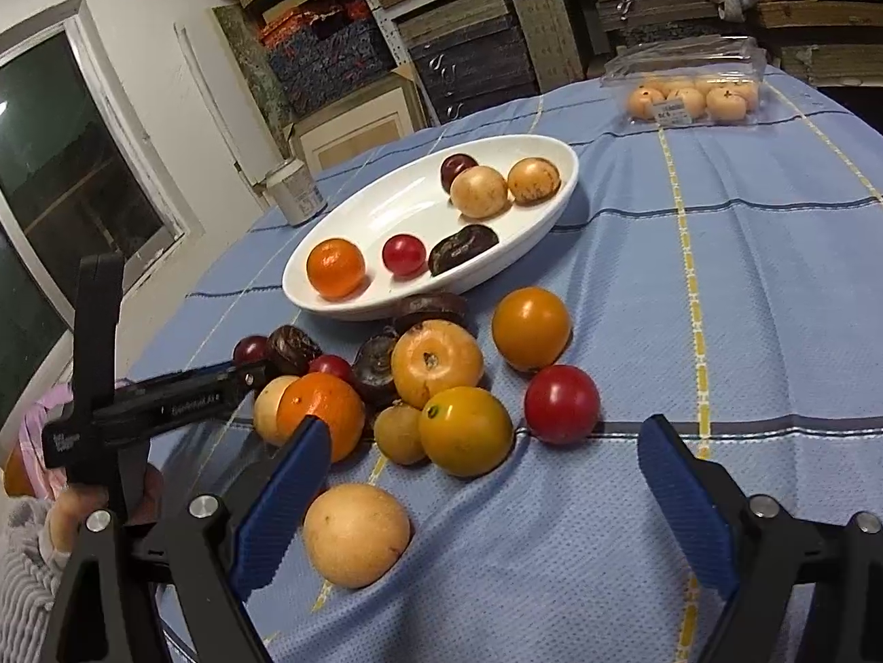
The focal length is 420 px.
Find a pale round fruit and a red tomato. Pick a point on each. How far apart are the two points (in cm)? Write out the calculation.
Pale round fruit: at (355, 534), depth ≈ 13.7 cm
Red tomato: at (563, 396), depth ≈ 15.4 cm
Gap in the image plane ≈ 9.4 cm
Depth gap = 15.4 - 13.7 = 1.7 cm
Distance = √(gap in the image plane² + depth gap²) = √(9.4² + 1.7²) = 9.6 cm
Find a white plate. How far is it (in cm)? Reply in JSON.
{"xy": [408, 199], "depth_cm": 41.5}
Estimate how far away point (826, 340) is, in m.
0.14
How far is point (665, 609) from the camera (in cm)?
10.1
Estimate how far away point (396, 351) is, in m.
0.20
